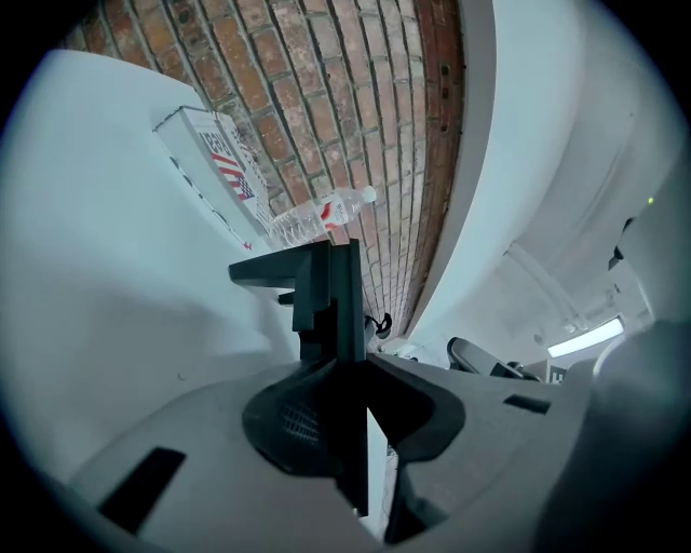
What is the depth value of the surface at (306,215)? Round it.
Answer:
The depth is 11 inches.
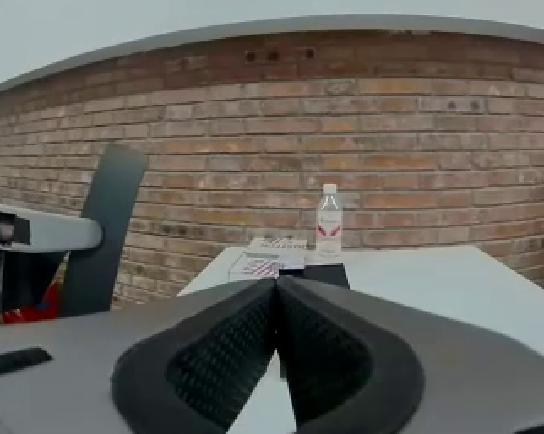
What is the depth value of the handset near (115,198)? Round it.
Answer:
The depth is 9 inches.
